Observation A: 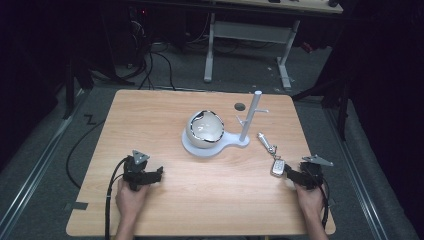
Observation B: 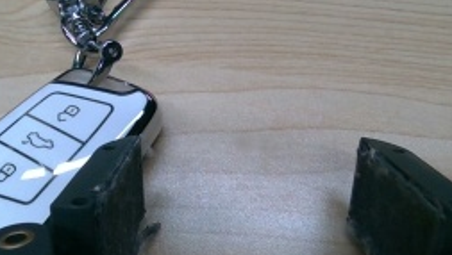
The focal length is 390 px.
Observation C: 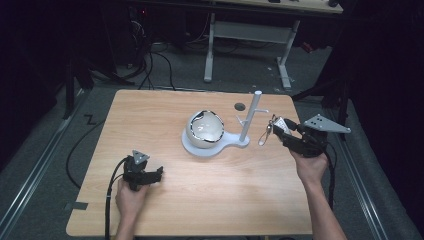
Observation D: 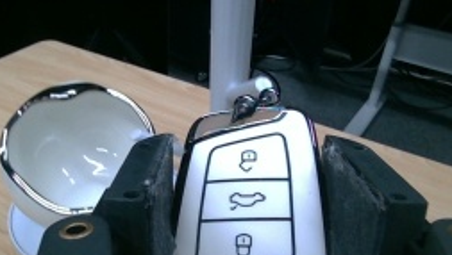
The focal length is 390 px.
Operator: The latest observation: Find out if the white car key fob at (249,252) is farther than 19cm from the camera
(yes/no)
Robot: No
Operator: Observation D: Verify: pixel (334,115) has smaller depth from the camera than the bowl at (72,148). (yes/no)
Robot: No
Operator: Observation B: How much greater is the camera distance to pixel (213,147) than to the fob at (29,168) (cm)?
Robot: 2.3cm
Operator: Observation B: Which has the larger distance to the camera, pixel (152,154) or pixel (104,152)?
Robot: Pixel (152,154)
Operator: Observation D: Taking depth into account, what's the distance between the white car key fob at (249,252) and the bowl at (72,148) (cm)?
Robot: 32.0cm
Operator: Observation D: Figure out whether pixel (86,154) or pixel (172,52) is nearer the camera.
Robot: Pixel (86,154)
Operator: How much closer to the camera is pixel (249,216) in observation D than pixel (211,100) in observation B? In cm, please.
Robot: 3.8cm
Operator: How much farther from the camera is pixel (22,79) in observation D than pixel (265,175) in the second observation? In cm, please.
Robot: 48.5cm
